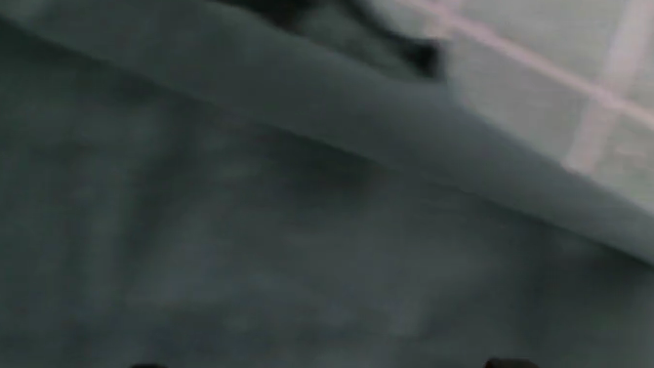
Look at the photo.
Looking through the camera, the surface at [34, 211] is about 234 mm away.
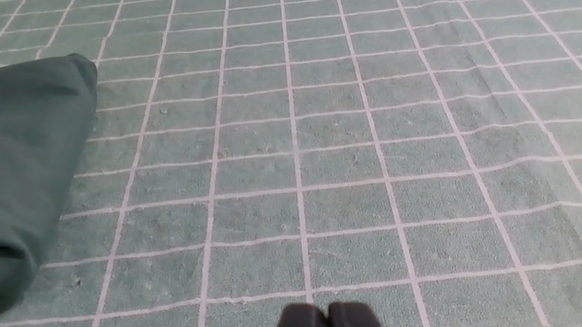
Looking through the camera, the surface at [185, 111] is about 493 mm away.
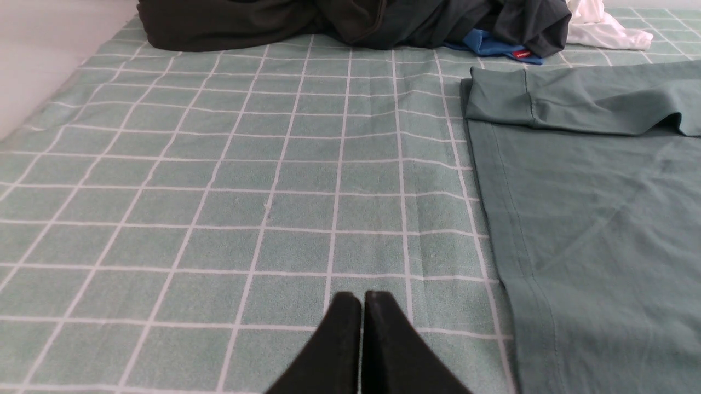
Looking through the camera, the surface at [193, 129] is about 427 mm away.
